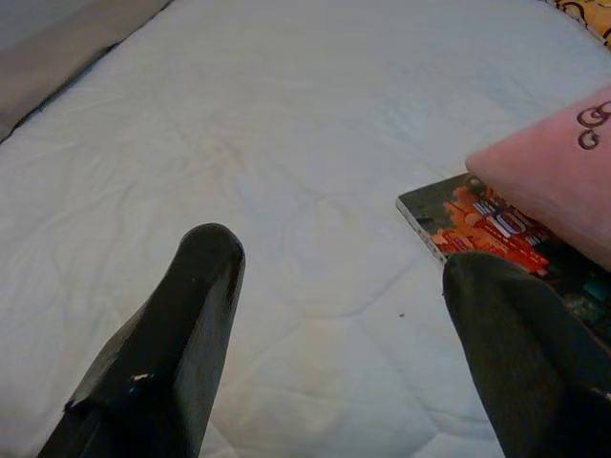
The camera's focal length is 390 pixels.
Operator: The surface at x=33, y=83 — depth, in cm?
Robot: It's roughly 51.6 cm from the lens.
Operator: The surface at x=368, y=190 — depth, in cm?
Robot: It's roughly 37.1 cm from the lens.
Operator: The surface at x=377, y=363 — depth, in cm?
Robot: It's roughly 25.9 cm from the lens.
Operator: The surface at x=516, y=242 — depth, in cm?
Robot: It's roughly 31.0 cm from the lens.
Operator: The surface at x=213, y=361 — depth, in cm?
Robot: It's roughly 8.0 cm from the lens.
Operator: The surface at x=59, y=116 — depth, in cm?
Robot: It's roughly 49.5 cm from the lens.
